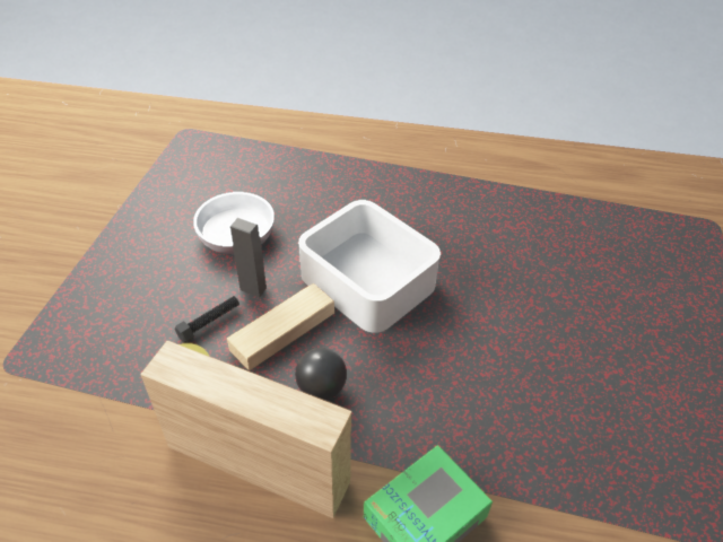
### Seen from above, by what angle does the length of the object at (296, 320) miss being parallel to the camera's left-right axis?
approx. 42 deg

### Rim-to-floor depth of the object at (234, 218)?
approx. 15 millimeters

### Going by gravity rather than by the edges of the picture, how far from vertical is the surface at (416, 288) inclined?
approx. 0 deg

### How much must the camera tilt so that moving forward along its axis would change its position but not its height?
approx. 47 deg

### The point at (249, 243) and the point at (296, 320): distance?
approx. 74 millimeters

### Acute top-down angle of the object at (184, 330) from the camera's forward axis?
approx. 46 deg

